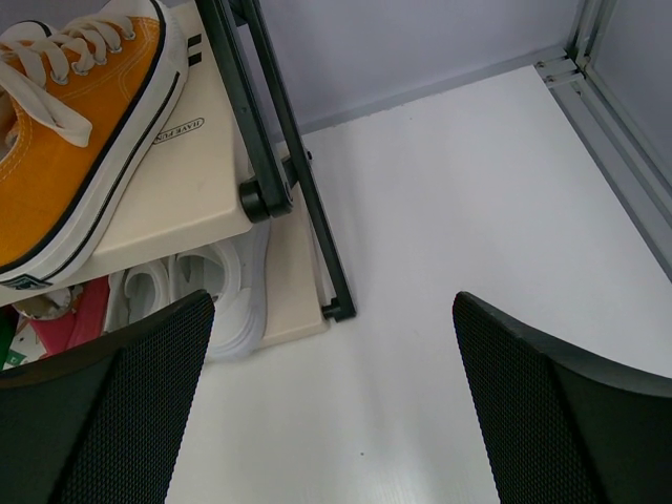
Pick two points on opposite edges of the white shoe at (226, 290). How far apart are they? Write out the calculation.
True size: about 9.1 cm
Endpoints: (170, 290), (265, 290)
Size in pixels = 265 - 170 = 95 px
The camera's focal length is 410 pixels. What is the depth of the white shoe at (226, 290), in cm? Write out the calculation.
Depth = focal length * true size / size in pixels = 410 * 9.1 / 95 = 39.3 cm
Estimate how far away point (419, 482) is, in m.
0.348
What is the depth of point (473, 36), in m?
0.519
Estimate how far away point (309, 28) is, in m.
0.478
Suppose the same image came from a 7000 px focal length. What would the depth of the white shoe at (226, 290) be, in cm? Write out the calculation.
Depth = focal length * true size / size in pixels = 7000 * 9.1 / 95 = 670.5 cm
